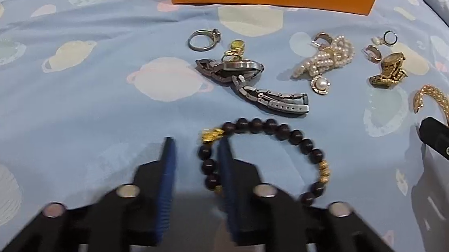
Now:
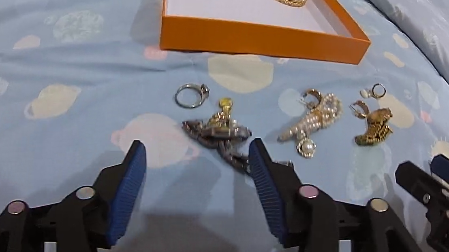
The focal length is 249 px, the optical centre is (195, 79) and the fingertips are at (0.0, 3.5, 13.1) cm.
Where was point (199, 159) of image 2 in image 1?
[214, 92]
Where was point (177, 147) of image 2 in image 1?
[191, 82]
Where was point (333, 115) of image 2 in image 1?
[345, 56]
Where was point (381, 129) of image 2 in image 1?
[396, 71]
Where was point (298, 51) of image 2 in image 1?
[307, 0]
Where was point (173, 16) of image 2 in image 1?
out of view
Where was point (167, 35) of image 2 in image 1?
out of view
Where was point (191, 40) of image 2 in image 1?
out of view
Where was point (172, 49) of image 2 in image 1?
[183, 2]
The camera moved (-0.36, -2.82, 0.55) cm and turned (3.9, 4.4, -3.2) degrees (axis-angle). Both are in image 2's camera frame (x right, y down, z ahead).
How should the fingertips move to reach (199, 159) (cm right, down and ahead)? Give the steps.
In image 1: (214, 92)
Lens distortion: too large to triangulate
Depth ≈ 14.3 cm
Right of the camera ≈ 0.3 cm
Down from the camera ≈ 4.8 cm
From the fingertips = (right, down, depth) - fingertips = (0.3, 4.8, 14.3) - (0.0, 3.5, 13.1) = (0.3, 1.3, 1.2) cm
Between the fingers? maybe
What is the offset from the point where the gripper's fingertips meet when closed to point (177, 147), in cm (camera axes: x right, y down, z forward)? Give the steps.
In image 1: (191, 82)
Lens distortion: small
Corrected for the turn = (191, 82) rotated by (-3.9, -4.4, 3.2) degrees = (171, 98)
Parallax in y = 98 - 147 = -49 px
Pixels from centre = 98 - 79 = 19 px
Depth = (focal length * move down - pixels from centre * move ahead) / parallax = (249 * (-2.82) - 19 * 0.55) / (-49) = (-702.18 - 10.45) / (-49) = -712.63 / (-49) = 14.5 cm
Right of the camera = (x - centre x) * depth / focal length = (177 - 195) * 14.5 / 249 = -1.0 cm
Down from the camera = (y - centre y) * depth / focal length = (147 - 79) * 14.5 / 249 = 4.0 cm
From the fingertips = (right, down, depth) - fingertips = (-1.0, 4.0, 14.5) - (0.0, 3.5, 13.1) = (-1.0, 0.5, 1.4) cm
Between the fingers? maybe
